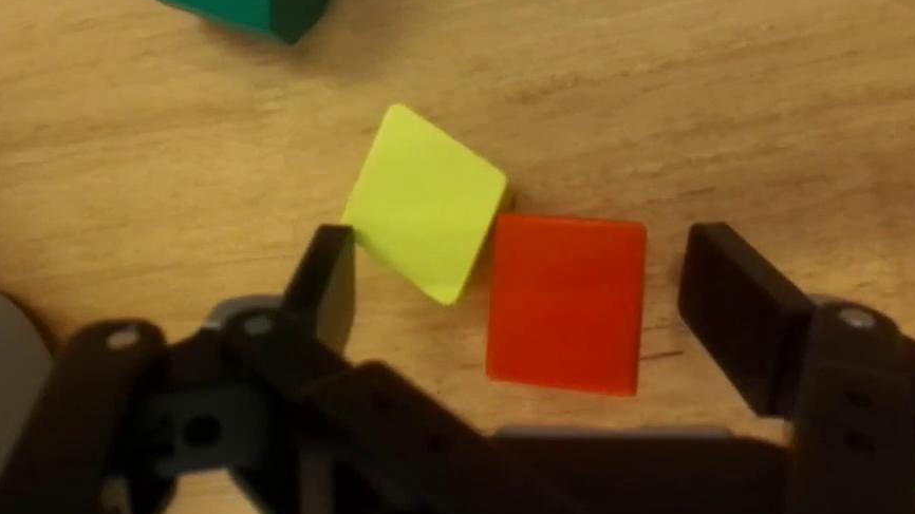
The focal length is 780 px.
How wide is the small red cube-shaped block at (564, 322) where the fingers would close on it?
The small red cube-shaped block at (564, 322): about 1.1 in.
